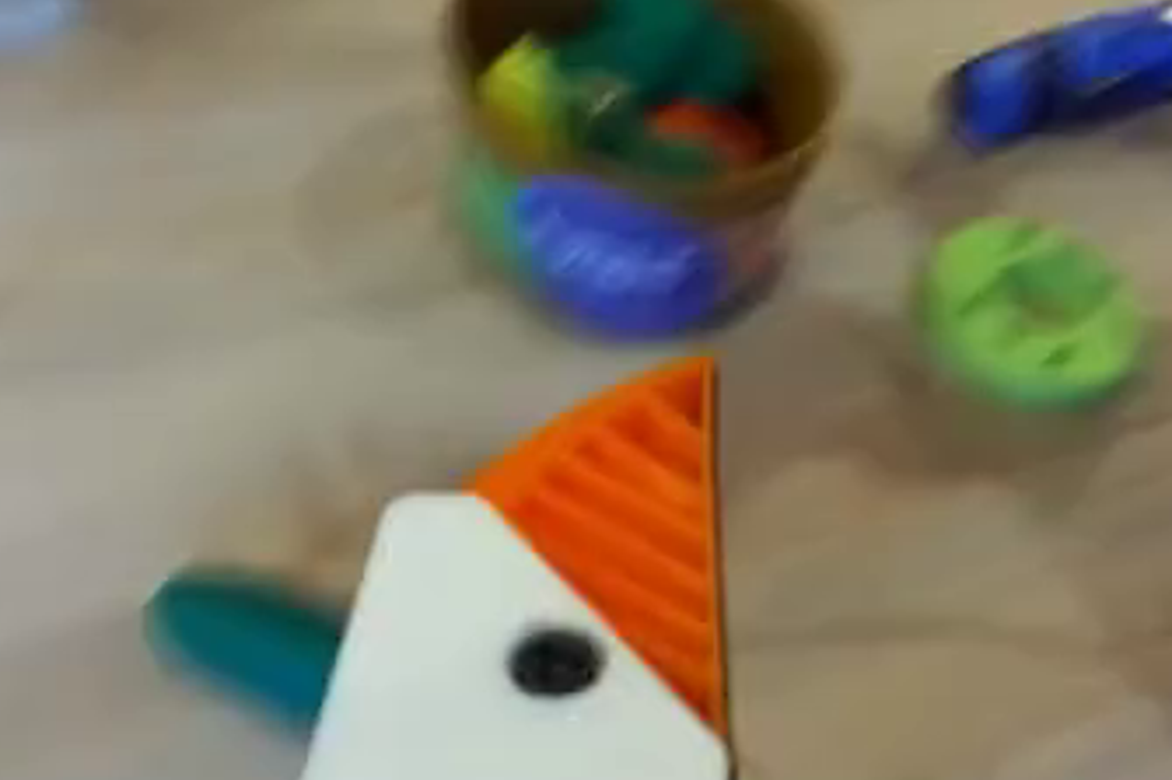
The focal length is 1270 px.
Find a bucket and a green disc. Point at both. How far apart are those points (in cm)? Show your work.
Bucket: pixel (645, 253), depth ≈ 42.3 cm
Green disc: pixel (1026, 309), depth ≈ 52.8 cm
Difference across the image ≈ 15.3 cm
Depth difference = 52.8 - 42.3 = 10.5 cm
Distance = √(difference across the image² + depth difference²) = √(15.3² + 10.5²) = 18.6 cm
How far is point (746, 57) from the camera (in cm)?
47.2
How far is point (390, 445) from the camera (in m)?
0.43
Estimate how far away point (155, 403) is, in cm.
42.2
